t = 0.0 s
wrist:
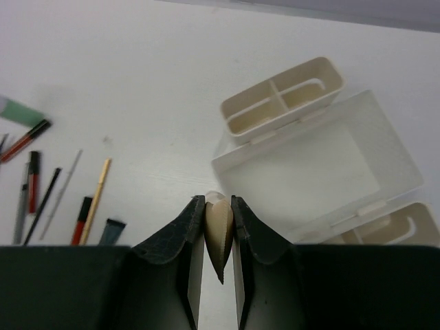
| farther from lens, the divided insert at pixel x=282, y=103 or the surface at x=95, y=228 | The surface at x=95, y=228. |
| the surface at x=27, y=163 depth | 43.6 cm. |
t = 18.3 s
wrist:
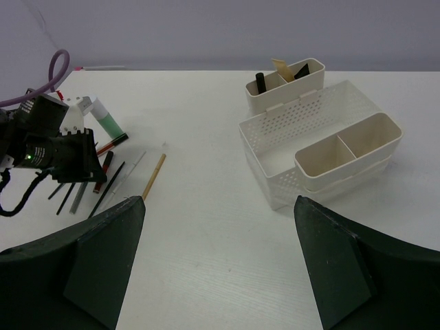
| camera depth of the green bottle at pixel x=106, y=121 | 59.0 cm. |
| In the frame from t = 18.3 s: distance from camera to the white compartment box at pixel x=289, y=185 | 37.5 cm. |
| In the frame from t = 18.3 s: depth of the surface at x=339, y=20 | 54.7 cm. |
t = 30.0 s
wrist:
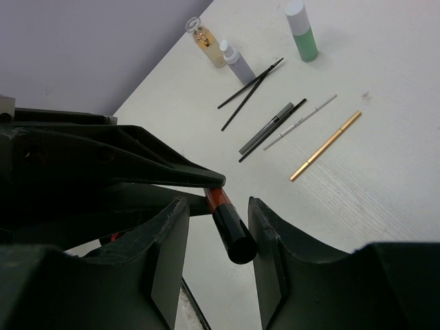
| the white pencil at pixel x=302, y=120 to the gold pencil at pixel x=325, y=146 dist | 6.2 cm. |
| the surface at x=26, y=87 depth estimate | 61.6 cm. |
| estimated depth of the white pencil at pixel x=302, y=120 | 46.5 cm. |
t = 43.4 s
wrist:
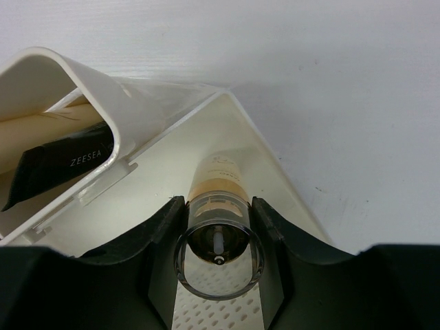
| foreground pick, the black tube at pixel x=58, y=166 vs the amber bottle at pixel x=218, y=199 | The black tube. |
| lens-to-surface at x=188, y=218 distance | 11.5 cm. |
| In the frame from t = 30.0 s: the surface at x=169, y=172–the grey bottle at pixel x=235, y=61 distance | 38.5 cm. |
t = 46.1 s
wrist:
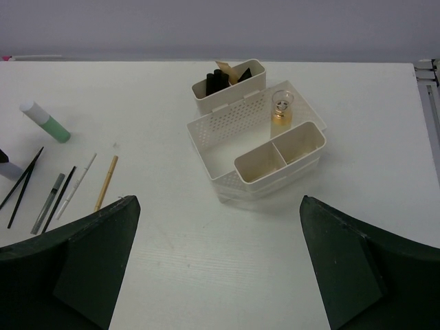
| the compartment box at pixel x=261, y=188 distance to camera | 39.7 cm. |
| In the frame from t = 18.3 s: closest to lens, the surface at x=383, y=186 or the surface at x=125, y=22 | The surface at x=383, y=186. |
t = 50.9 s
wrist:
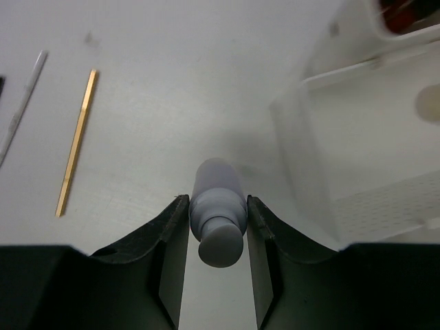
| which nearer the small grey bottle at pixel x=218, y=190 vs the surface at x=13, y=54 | The small grey bottle at pixel x=218, y=190. |
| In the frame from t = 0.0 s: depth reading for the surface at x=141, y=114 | 43.1 cm. |
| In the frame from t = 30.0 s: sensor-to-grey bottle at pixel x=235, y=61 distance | 49.0 cm. |
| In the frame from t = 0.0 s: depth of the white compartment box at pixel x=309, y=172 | 38.5 cm. |
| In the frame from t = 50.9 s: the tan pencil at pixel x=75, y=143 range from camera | 26.8 cm. |
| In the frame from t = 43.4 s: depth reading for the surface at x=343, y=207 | 24.1 cm. |
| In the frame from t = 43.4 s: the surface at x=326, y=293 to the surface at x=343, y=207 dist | 21.6 cm. |
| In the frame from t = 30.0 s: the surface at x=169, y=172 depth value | 16.0 cm. |
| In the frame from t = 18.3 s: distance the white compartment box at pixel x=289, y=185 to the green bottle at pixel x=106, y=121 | 42.2 cm. |
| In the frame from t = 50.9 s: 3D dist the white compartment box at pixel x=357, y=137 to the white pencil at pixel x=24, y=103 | 33.7 cm. |
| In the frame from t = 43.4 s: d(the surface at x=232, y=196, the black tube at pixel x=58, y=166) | 7.2 cm. |
